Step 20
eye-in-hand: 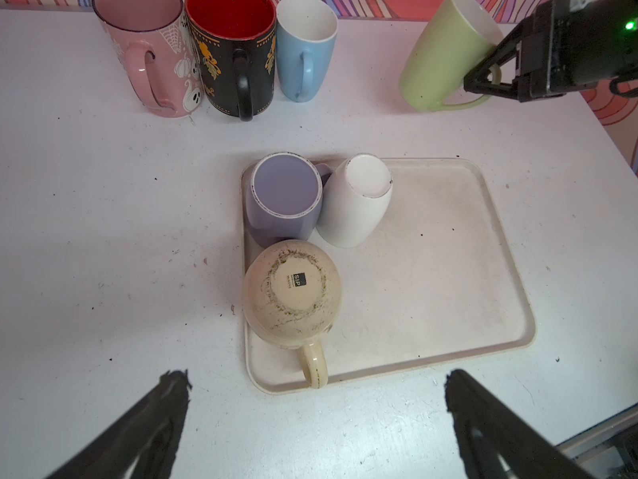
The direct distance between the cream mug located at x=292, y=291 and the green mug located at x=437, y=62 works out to 293 mm.
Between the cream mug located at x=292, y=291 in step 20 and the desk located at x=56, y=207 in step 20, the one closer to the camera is the cream mug.
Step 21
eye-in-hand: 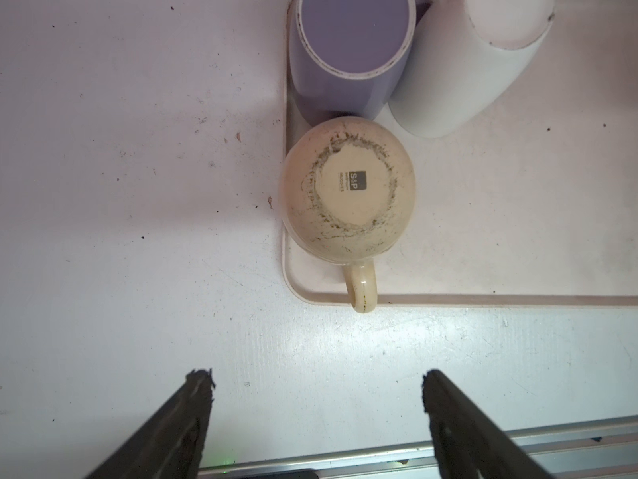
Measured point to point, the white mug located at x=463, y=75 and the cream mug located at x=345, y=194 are 104 mm apart.
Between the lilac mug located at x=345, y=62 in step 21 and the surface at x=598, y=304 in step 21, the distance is 315 mm.
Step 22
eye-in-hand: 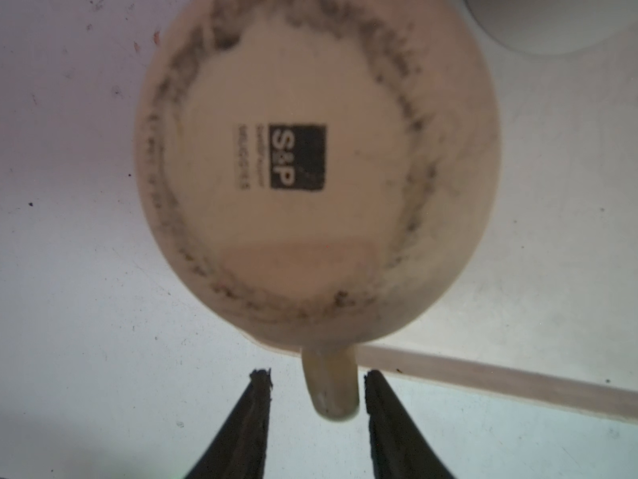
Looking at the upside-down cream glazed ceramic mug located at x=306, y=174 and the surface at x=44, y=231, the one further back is the surface at x=44, y=231.
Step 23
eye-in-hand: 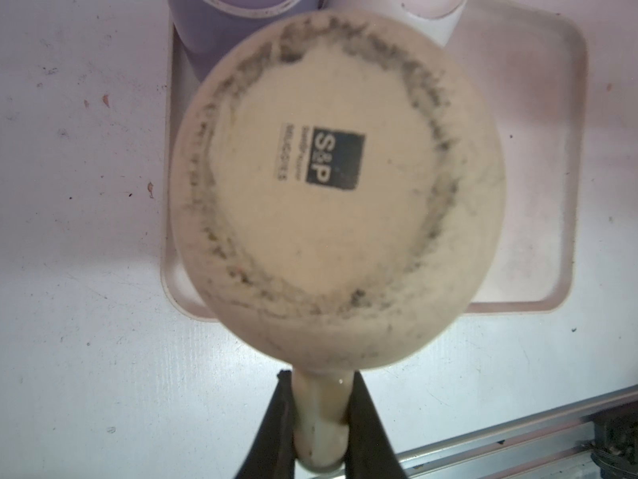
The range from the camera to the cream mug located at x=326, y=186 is 53 mm.
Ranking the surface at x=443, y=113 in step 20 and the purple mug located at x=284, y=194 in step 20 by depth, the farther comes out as the surface at x=443, y=113 in step 20.
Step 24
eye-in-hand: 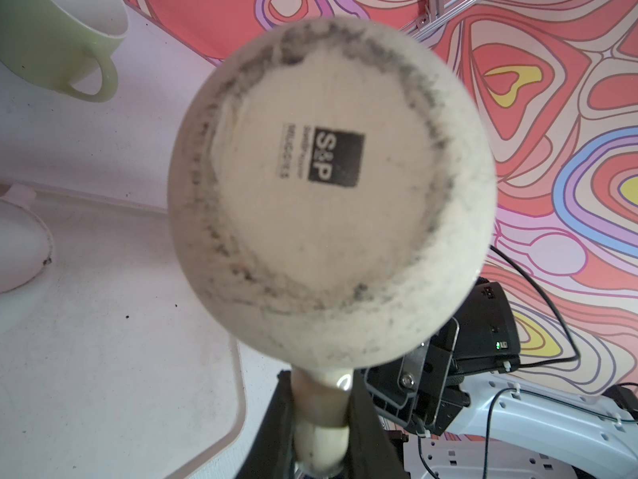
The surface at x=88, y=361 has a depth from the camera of 237 mm.
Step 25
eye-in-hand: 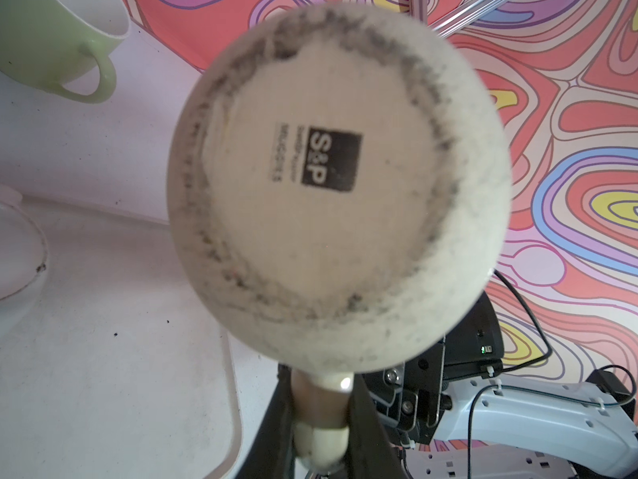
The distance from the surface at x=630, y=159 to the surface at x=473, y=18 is 447 mm.
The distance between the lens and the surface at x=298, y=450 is 75 mm.
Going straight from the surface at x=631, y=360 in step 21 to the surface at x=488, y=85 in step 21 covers 304 mm.
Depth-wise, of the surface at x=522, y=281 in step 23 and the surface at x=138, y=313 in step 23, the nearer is the surface at x=138, y=313 in step 23.
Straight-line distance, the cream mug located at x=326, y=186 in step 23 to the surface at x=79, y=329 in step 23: 230 mm.
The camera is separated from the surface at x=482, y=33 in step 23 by 249 mm.
